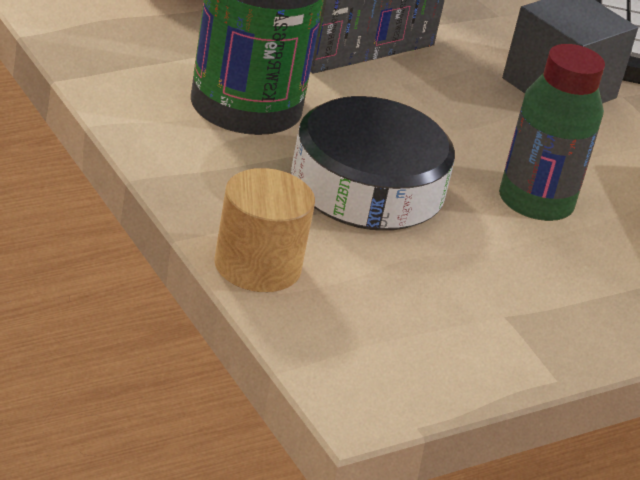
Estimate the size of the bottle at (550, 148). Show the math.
Physical size ≈ 9.7 cm
Edge pixels: (531, 217), (580, 46)
Size in pixels = √((580 - 531)² + (217 - 46)²) = 178 px
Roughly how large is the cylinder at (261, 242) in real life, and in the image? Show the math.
Physical size ≈ 6.1 cm
Edge pixels: (254, 290), (274, 169)
Size in pixels = √((274 - 254)² + (290 - 169)²) = 123 px
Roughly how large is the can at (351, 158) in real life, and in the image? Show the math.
Physical size ≈ 8.4 cm
Edge pixels: (295, 147), (449, 178)
Size in pixels = √((449 - 295)² + (178 - 147)²) = 157 px
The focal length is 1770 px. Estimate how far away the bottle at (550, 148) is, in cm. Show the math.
Depth = focal length · physical size / size in pixels = 1770 · 9.7 / 178 = 96.5 cm
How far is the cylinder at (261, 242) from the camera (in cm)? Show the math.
Depth = focal length · physical size / size in pixels = 1770 · 6.1 / 123 = 87.8 cm
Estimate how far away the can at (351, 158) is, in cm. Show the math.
Depth = focal length · physical size / size in pixels = 1770 · 8.4 / 157 = 94.7 cm
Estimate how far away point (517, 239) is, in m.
0.949
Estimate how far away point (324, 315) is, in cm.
86.9
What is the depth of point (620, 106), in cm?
108.2
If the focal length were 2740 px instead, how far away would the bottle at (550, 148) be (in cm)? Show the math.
Depth = focal length · physical size / size in pixels = 2740 · 9.7 / 178 = 149.3 cm
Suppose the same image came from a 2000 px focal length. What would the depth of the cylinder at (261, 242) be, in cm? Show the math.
Depth = focal length · physical size / size in pixels = 2000 · 6.1 / 123 = 99.2 cm
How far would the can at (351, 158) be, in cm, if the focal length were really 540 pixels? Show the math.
Depth = focal length · physical size / size in pixels = 540 · 8.4 / 157 = 28.9 cm
